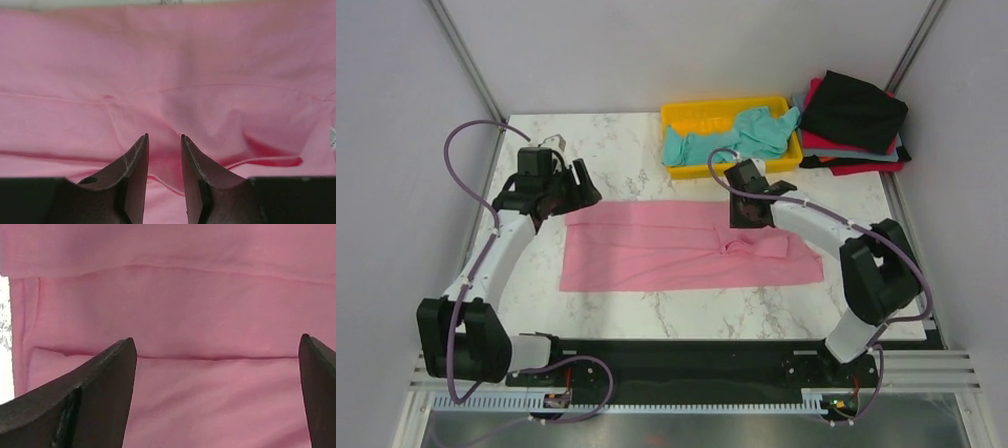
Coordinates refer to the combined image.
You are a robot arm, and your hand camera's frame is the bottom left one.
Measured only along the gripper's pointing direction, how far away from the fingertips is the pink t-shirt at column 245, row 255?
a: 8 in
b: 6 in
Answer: b
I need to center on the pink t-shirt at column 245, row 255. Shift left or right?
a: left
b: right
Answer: b
